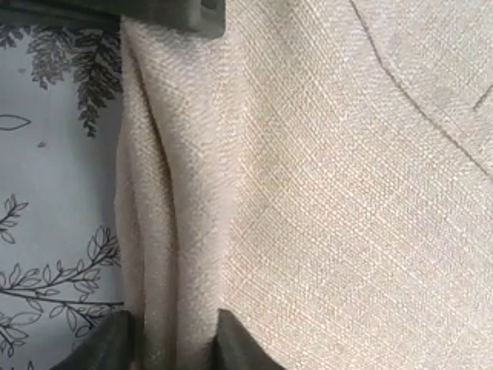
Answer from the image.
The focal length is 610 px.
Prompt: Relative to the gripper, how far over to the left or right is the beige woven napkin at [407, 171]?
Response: Maybe 2.5 in to the right.

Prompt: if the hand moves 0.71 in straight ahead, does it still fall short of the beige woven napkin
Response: yes

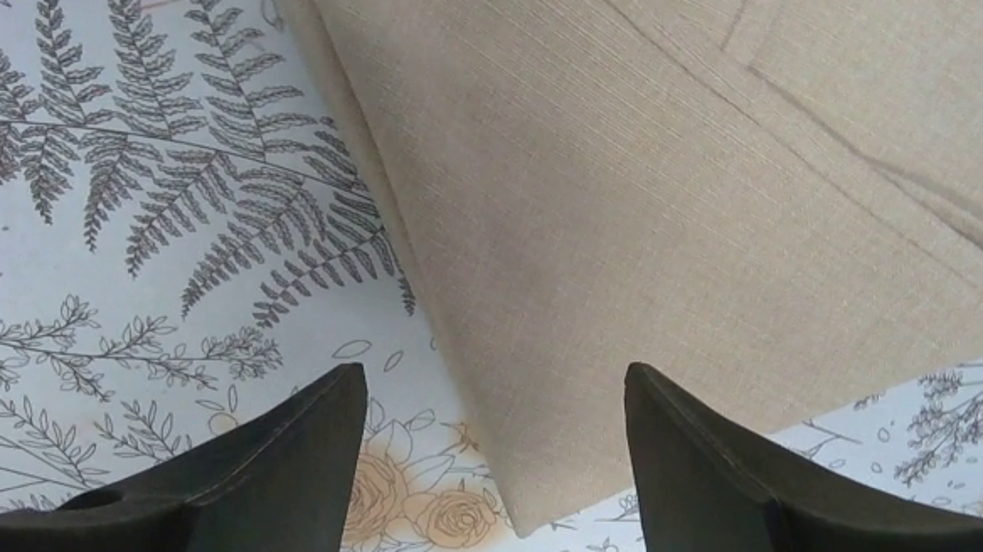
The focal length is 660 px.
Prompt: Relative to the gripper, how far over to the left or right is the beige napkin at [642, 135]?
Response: Maybe 1.7 in to the right.

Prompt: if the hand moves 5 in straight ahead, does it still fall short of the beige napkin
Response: no

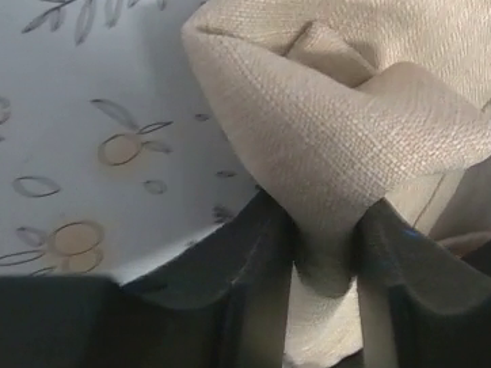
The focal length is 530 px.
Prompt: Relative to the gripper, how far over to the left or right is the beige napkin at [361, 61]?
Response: Maybe 0.4 in to the right.

